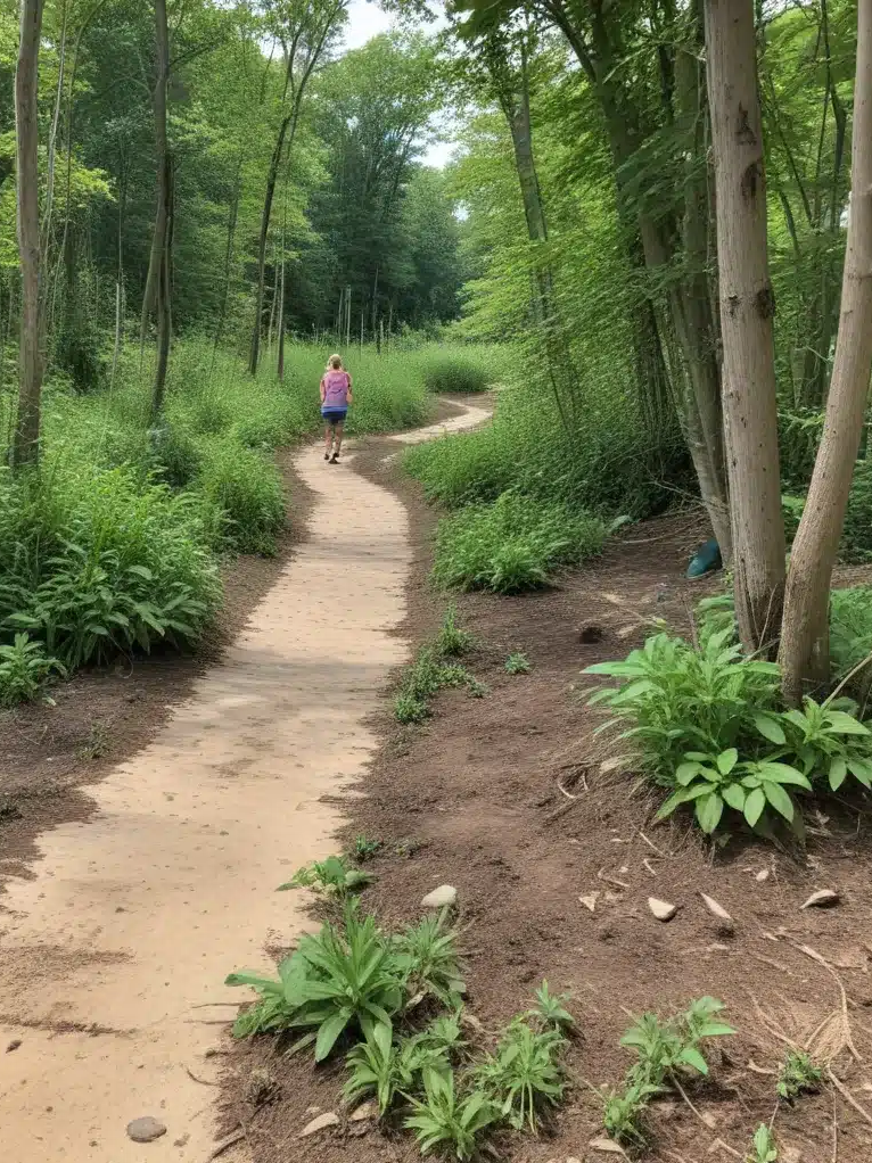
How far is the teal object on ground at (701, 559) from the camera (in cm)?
550.8
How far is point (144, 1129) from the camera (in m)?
1.718
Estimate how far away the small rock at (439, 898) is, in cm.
243.4
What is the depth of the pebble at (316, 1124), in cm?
170.2
